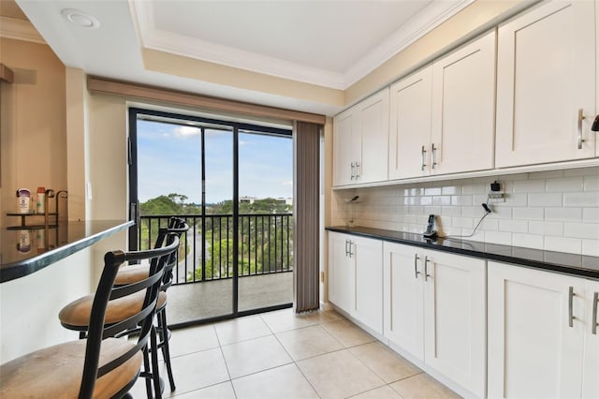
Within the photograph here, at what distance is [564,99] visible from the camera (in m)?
1.33

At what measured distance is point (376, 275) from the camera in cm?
240

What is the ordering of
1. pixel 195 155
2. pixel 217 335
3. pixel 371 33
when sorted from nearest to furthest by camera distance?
pixel 371 33, pixel 217 335, pixel 195 155

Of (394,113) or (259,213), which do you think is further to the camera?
(259,213)

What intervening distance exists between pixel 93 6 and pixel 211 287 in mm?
3152

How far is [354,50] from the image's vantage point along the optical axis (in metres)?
2.38

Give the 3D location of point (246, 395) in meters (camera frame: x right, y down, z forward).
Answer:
(-0.35, 1.30, 1.77)

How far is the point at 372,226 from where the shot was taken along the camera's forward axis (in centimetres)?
310

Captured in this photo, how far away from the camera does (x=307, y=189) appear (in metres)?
3.12

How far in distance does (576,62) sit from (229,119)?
2.65 meters

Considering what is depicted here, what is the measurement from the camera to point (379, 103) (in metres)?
2.51

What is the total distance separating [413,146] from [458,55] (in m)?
0.67

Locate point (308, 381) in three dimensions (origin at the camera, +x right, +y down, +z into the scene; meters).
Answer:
(0.06, 1.30, 1.90)

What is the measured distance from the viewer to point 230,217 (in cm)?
389

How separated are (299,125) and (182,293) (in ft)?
8.39

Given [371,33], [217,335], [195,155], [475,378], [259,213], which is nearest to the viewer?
[475,378]

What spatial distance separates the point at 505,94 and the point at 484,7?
1.79 ft

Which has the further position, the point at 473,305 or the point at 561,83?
the point at 473,305

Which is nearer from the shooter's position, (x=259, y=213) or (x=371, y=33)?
(x=371, y=33)

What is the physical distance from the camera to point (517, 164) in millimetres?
1521

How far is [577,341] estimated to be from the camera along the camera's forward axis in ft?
3.92

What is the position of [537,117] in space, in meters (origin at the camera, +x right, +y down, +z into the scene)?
(1.28, -0.44, 1.43)

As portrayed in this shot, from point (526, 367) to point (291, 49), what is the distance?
2689mm
